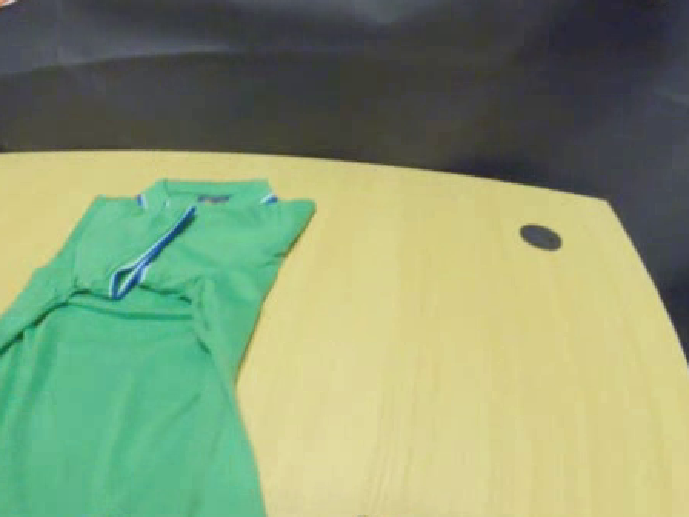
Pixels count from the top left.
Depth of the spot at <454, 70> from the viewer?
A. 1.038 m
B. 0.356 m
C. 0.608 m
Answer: C
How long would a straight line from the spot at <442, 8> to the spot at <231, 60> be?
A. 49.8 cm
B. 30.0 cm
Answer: B
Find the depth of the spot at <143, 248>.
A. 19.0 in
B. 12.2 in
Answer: A
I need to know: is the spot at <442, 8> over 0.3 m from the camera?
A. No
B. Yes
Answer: B
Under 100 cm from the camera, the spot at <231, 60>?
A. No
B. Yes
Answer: B
